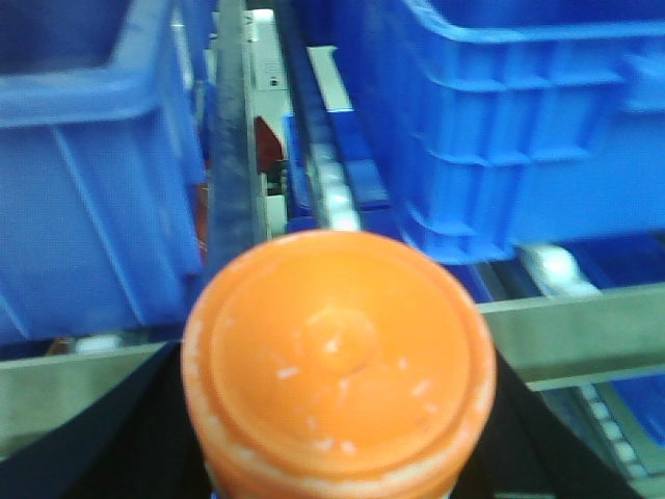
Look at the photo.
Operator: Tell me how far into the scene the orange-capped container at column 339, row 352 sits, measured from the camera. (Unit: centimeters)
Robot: Approx. 8.0 cm
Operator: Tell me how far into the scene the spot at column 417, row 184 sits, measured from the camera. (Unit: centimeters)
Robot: Approx. 35.3 cm
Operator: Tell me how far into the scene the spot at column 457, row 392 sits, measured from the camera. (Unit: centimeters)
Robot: Approx. 7.7 cm
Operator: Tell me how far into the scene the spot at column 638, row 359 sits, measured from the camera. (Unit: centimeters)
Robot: Approx. 36.8 cm
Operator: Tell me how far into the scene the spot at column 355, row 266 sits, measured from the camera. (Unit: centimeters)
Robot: Approx. 9.0 cm
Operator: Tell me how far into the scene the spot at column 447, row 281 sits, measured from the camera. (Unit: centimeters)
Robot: Approx. 9.0 cm
